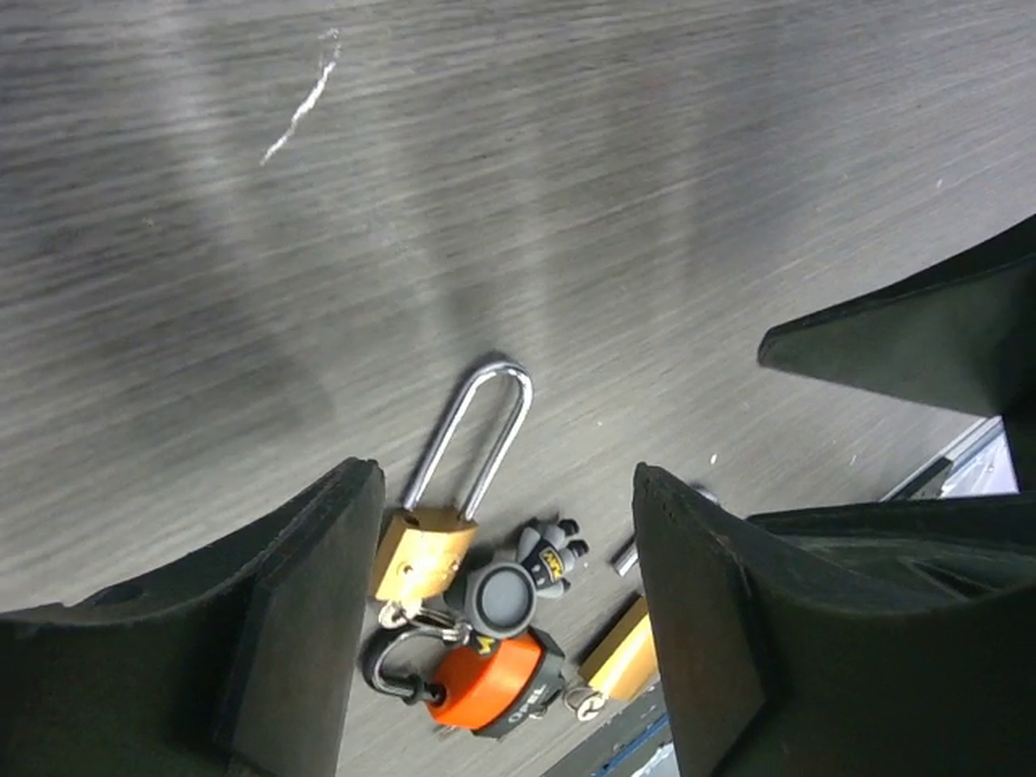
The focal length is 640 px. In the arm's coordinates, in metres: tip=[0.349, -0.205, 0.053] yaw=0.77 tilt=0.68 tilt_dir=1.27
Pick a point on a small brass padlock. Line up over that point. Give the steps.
Small brass padlock: at (423, 549)
Where the gripper would land: (423, 395)
Offset right in the picture: about -0.009 m
Offset up in the picture: about -0.047 m
Picture right, in the arm's axes = (cos(yaw), sin(yaw)) = (cos(0.77), sin(0.77)) = (0.718, 0.696)
Picture up, in the arm's axes = (-sin(yaw), cos(yaw)) = (-0.696, 0.718)
Move = offset right * picture right + offset up * picture up = -0.009 * (0.718, 0.696) + (-0.047) * (-0.696, 0.718) = (0.026, -0.040) m
Goal = tip + move = (0.349, -0.205) + (0.026, -0.040) = (0.375, -0.245) m
Distance to move = sqrt(0.026^2 + (-0.040)^2) = 0.048 m
Lined up already (within 0.02 m)? 0.048 >= 0.02, so no
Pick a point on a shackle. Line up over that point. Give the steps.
Shackle: at (497, 365)
Where the gripper would land: (423, 395)
Offset right in the picture: about 0.024 m
Offset up in the picture: about 0.003 m
Picture right, in the arm's axes = (cos(yaw), sin(yaw)) = (cos(0.77), sin(0.77)) = (0.718, 0.696)
Picture up, in the arm's axes = (-sin(yaw), cos(yaw)) = (-0.696, 0.718)
Move = offset right * picture right + offset up * picture up = 0.024 * (0.718, 0.696) + 0.003 * (-0.696, 0.718) = (0.015, 0.019) m
Goal = tip + move = (0.349, -0.205) + (0.015, 0.019) = (0.364, -0.186) m
Distance to move = sqrt(0.015^2 + 0.019^2) = 0.024 m
Lined up already (within 0.02 m)? 0.024 >= 0.02, so no
